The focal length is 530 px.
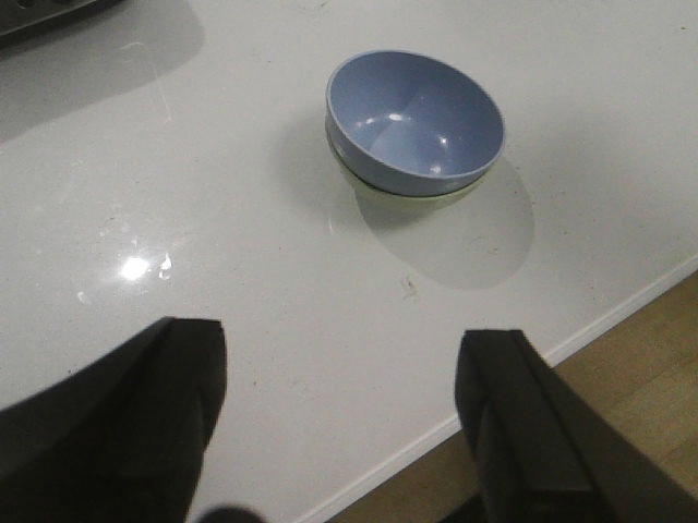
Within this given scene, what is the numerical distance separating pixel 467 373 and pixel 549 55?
0.487 metres

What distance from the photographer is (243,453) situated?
34.4 cm

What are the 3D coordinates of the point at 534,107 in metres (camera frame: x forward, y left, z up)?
(0.485, -0.167, 0.117)

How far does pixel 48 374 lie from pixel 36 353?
18 millimetres

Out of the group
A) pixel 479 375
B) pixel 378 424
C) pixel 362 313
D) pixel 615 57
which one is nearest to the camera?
pixel 479 375

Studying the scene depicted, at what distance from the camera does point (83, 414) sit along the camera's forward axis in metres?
0.075

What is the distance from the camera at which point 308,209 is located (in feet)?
1.412

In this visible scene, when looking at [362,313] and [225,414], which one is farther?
[362,313]

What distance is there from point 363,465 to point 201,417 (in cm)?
27.5

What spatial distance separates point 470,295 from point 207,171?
0.235 meters

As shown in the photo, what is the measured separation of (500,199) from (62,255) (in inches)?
13.55

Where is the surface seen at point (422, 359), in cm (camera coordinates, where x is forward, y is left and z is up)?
(37.6, -5.1, -8.6)

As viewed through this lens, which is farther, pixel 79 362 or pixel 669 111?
pixel 669 111

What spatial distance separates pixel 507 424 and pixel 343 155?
306 millimetres

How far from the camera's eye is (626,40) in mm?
527

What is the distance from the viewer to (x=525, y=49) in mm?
518

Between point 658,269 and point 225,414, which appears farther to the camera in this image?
point 658,269

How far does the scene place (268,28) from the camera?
0.524 meters

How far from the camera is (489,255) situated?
1.361 ft

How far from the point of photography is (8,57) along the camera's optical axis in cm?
49.9

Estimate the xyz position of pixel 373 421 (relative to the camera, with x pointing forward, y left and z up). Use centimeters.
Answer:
(35.5, -1.6, -12.2)

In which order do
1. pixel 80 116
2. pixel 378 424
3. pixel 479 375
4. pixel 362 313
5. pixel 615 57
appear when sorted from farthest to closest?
pixel 615 57 → pixel 80 116 → pixel 362 313 → pixel 378 424 → pixel 479 375

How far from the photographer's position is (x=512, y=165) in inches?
17.94
